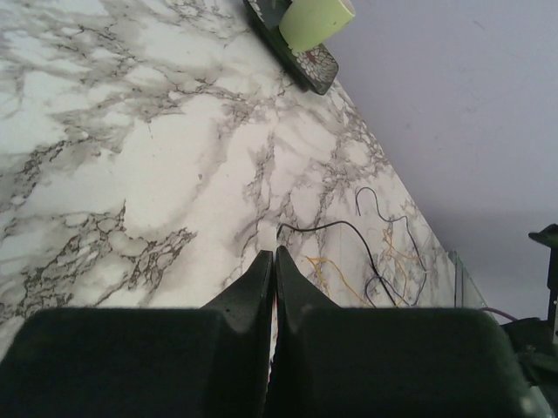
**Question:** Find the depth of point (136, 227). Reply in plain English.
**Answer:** Relative to the camera, point (136, 227) sits at a depth of 22.9 centimeters.

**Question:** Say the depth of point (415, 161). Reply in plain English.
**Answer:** Looking through the camera, point (415, 161) is about 78.6 centimeters away.

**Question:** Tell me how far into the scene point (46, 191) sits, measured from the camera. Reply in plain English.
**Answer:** The distance from the camera to point (46, 191) is 19.7 centimeters.

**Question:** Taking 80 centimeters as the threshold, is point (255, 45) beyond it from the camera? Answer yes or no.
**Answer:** No.

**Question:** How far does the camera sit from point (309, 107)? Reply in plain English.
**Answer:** In camera coordinates, point (309, 107) has a depth of 53.6 centimeters.

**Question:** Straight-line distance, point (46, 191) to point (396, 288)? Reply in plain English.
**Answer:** Measured in 3D, the distance from point (46, 191) to point (396, 288) is 43.4 centimeters.

